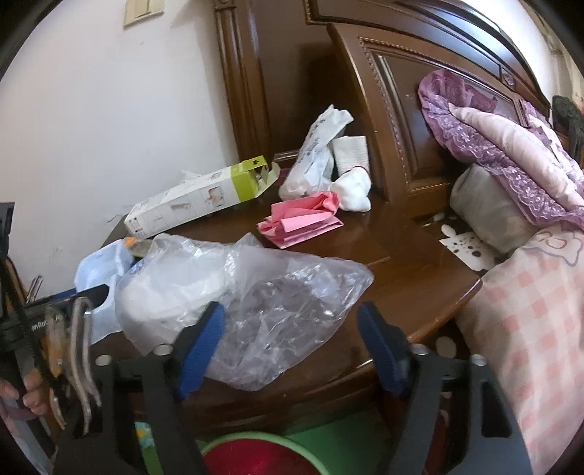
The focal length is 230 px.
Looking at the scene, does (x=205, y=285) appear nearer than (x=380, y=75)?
Yes

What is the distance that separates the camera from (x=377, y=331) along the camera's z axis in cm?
8.5

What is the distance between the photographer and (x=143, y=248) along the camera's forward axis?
0.239 metres

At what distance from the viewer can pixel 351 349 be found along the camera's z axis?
12.6 centimetres

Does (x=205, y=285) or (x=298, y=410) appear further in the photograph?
(x=205, y=285)

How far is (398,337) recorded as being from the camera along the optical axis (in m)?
0.078

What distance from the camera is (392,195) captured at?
0.930ft

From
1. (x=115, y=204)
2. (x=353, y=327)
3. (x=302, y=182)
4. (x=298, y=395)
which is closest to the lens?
(x=298, y=395)

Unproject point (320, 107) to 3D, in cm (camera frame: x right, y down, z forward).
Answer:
(5.2, -26.3, 37.1)

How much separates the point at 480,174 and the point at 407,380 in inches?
13.20

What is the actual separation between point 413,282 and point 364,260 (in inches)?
1.89

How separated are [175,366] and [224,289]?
0.073m

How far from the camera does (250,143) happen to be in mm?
370

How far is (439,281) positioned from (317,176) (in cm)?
16.0

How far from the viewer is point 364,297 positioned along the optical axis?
15.8cm

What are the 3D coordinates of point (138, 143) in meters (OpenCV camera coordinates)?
(-0.301, -0.199, 0.330)

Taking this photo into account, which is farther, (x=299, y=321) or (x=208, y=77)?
(x=208, y=77)

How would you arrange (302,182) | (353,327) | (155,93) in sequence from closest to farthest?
(353,327)
(302,182)
(155,93)

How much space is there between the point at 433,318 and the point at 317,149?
19.5cm

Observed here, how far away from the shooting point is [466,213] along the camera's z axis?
0.276 m

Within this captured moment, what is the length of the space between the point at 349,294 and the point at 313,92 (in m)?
0.394

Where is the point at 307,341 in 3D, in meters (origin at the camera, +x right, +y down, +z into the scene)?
(0.007, 0.050, 0.110)

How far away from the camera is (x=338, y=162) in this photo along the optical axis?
0.295 metres
